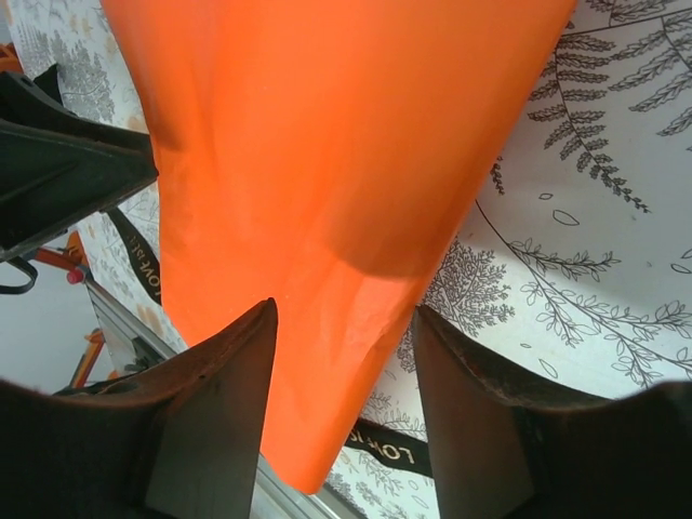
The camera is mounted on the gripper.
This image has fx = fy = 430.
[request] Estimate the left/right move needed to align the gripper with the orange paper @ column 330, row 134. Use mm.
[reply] Left 5 millimeters.
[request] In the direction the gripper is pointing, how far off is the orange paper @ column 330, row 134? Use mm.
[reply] 45 millimeters.
